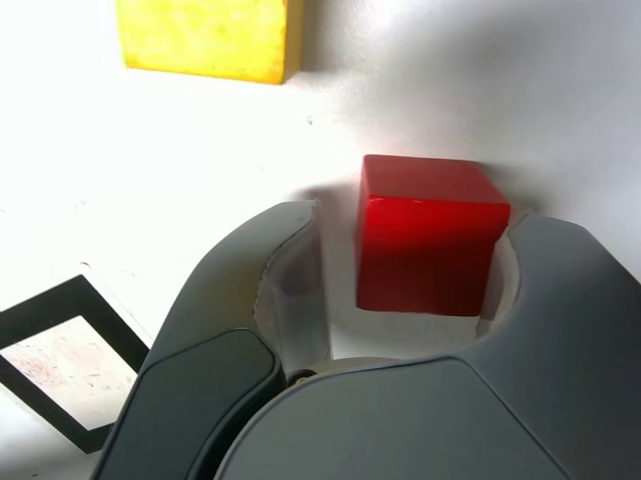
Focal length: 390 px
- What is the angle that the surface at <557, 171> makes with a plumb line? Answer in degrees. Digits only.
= 90
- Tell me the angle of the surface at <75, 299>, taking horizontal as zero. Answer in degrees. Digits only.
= 0
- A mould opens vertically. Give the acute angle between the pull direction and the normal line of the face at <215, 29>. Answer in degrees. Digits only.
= 2
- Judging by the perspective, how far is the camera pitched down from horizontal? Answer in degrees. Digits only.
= 61
